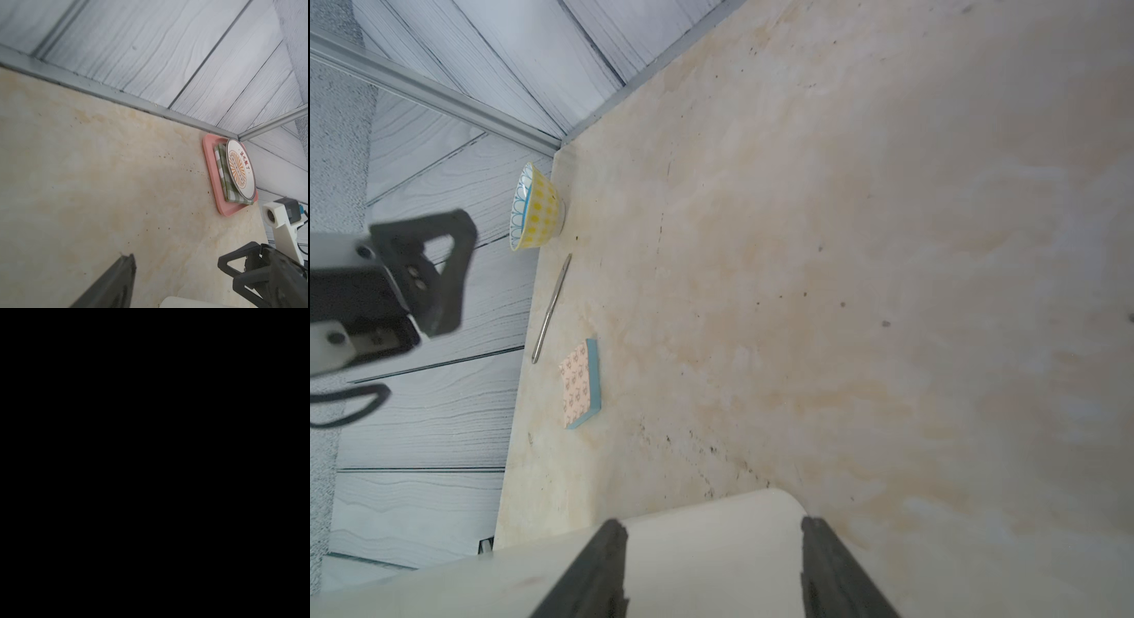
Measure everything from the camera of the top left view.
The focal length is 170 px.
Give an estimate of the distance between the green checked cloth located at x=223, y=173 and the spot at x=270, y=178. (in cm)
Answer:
30.8 cm.
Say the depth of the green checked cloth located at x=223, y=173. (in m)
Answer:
0.449 m.
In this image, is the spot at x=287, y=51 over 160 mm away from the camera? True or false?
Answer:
True.
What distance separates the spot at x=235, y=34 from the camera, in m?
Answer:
0.265 m.
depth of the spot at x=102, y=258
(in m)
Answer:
0.224 m.
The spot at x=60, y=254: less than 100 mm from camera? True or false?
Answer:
False.
